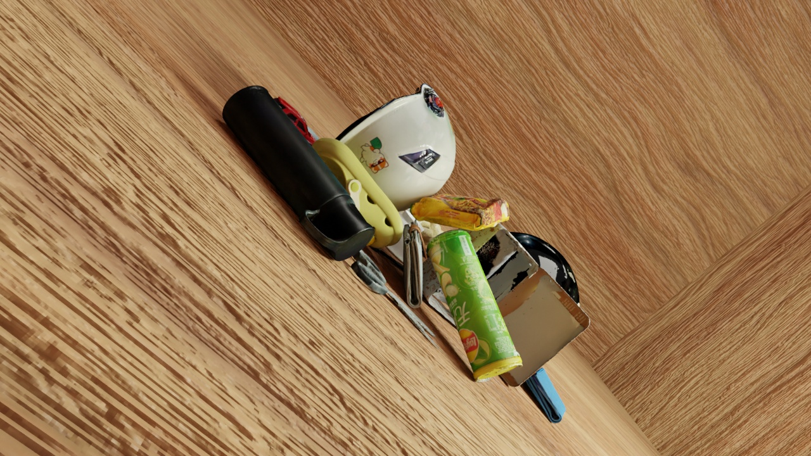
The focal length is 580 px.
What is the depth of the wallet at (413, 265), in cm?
87.4
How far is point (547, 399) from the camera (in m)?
1.097
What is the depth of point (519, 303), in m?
0.919
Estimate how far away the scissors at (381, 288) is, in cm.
76.2
